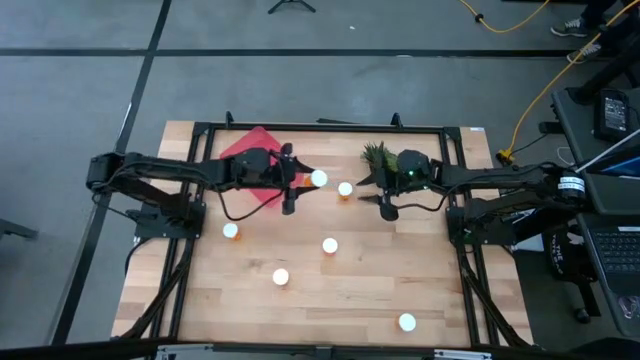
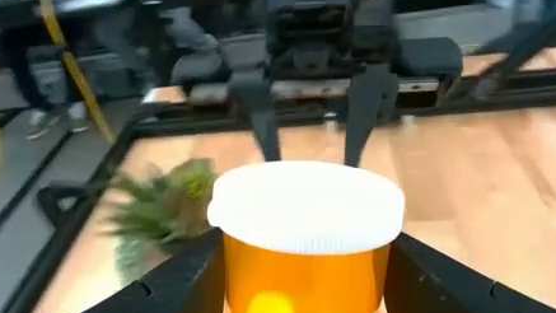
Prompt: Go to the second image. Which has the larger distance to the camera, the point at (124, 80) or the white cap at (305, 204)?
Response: the point at (124, 80)

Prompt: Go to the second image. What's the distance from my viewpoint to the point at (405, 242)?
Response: around 96 millimetres

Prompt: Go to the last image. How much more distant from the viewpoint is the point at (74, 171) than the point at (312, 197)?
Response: around 1954 millimetres

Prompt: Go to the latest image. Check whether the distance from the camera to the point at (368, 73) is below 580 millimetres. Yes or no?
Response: yes

